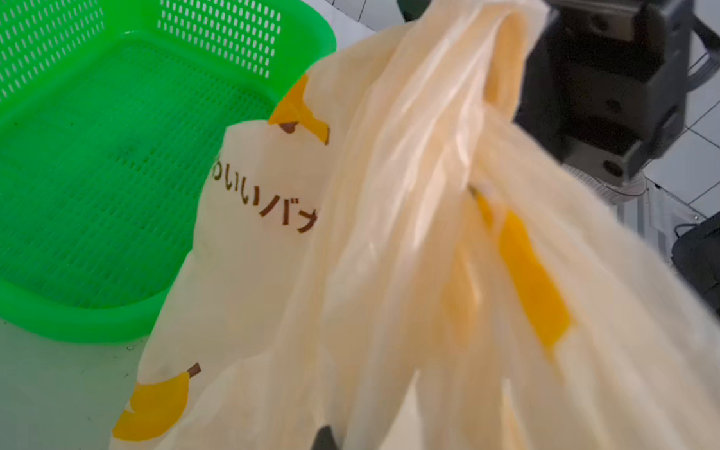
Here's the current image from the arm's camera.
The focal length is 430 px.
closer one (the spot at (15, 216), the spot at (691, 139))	spot at (15, 216)
